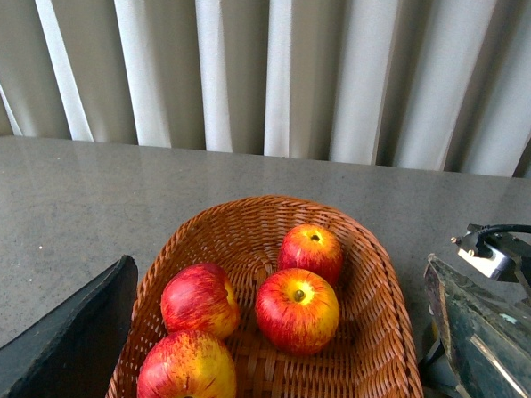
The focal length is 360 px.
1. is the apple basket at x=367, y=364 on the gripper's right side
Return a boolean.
true
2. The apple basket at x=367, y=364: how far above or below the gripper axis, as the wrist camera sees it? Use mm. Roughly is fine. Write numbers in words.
down: two hundred eleven millimetres
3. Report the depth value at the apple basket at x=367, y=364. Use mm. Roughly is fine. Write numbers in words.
three hundred four millimetres
